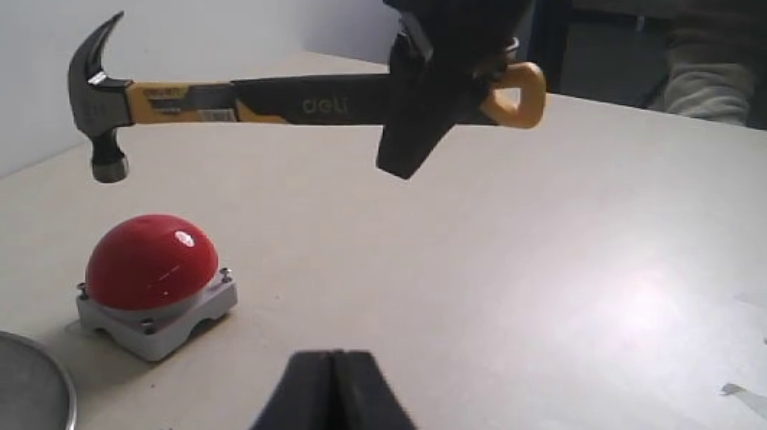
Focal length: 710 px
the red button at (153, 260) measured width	8.8 centimetres
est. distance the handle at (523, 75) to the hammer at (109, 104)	24.0 centimetres
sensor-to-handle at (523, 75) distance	35.8 centimetres
